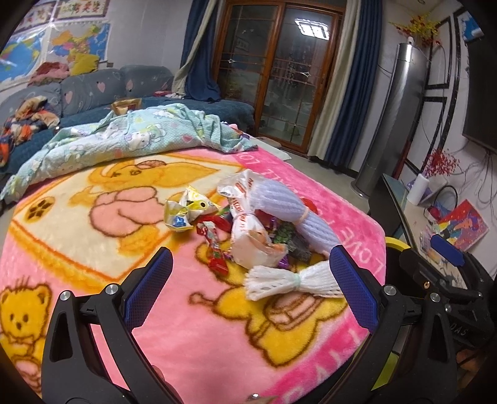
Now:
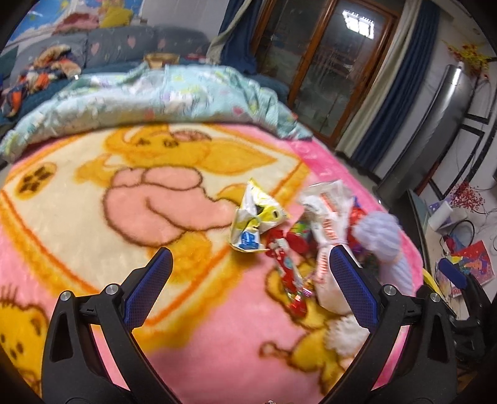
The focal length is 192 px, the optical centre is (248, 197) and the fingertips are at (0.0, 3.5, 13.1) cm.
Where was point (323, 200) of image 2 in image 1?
[238, 187]
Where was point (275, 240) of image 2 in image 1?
[203, 222]
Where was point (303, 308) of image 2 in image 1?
[223, 266]
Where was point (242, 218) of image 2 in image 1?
[172, 206]
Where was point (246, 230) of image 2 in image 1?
[176, 215]
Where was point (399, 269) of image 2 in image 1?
[310, 227]
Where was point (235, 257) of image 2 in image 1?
[175, 236]
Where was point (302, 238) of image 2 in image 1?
[224, 218]
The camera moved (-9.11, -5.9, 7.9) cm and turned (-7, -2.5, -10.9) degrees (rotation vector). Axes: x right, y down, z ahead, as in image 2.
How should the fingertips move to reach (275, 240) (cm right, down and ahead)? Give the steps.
Same point in image 1: (203, 222)
Lens distortion: small
With the camera's turn undone = (203, 222) rotated by (7, 2.5, 10.9) degrees = (210, 190)
Shift in x = 210 − 275 = -65 px
Pixels from centre = 210 − 248 = -38 px
Depth = (focal length × move right − pixels from centre × move ahead) ÷ shift = (192 × (-9.11) − (-38) × 7.9) ÷ (-65) = (-1749.12 − (-300.2)) ÷ (-65) = -1448.92 ÷ (-65) = 22.3 cm
Right of the camera ≈ 3.3 cm
Down from the camera ≈ 5.1 cm
From the fingertips = (right, down, depth) − fingertips = (3.3, 5.1, 22.3) − (0.0, 3.5, 13.1) = (3.3, 1.6, 9.2) cm
If I closed now, would that point be between the fingertips? no
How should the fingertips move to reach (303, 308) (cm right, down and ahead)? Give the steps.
Same point in image 1: (223, 266)
Lens distortion: too large to triangulate
Depth ≈ 16.0 cm
Right of the camera ≈ 5.4 cm
Down from the camera ≈ 10.8 cm
From the fingertips = (right, down, depth) − fingertips = (5.4, 10.8, 16.0) − (0.0, 3.5, 13.1) = (5.4, 7.3, 2.9) cm
If I closed now, would that point be between the fingertips? no
